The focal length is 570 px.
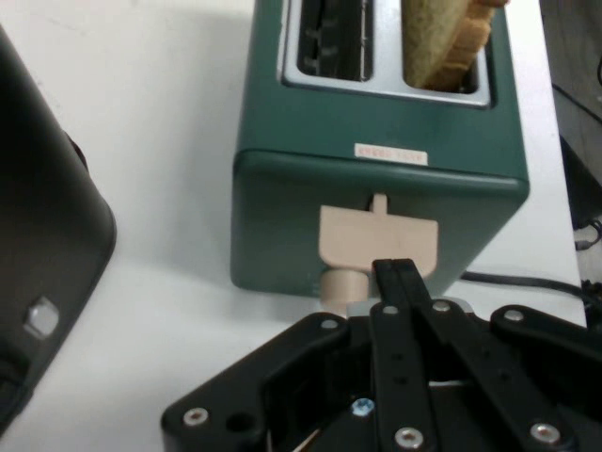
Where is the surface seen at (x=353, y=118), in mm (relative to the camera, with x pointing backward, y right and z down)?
(-247, 22, -46)

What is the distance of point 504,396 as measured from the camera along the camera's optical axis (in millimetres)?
105

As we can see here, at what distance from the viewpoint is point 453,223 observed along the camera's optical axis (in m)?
0.263

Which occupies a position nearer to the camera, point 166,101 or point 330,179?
point 330,179

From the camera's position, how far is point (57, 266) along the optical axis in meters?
0.312

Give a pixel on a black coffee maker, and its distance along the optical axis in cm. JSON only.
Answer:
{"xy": [38, 236], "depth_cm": 28.4}

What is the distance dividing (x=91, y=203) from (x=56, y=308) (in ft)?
0.206

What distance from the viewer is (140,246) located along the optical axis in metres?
0.390

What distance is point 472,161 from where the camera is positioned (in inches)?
9.55

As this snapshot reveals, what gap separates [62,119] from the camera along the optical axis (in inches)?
16.85

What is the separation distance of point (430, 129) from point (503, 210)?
0.157 feet

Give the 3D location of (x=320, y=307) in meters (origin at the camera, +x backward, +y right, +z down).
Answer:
(-0.382, 0.013, 0.055)

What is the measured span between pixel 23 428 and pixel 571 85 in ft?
4.150

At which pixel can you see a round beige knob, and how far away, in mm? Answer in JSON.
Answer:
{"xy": [338, 285], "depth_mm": 233}

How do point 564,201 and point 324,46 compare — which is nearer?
point 324,46

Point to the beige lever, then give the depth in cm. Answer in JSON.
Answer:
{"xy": [362, 236], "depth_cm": 23.9}

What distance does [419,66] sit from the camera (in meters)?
0.293

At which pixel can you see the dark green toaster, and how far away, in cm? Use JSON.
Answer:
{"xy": [293, 217], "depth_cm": 27.0}

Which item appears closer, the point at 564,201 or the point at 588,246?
the point at 564,201

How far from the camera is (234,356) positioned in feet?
1.192

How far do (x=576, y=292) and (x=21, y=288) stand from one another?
35.4cm
